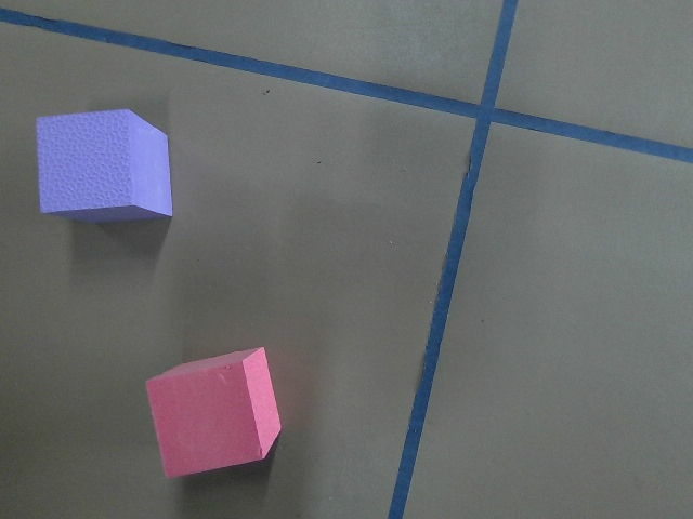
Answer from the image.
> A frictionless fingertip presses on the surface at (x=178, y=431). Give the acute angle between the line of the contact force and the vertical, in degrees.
2
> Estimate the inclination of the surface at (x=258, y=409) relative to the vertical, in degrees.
2
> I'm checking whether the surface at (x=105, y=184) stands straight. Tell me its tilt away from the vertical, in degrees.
89
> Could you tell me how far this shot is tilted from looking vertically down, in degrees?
3
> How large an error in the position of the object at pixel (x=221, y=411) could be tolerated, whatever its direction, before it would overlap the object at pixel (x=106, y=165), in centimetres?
10
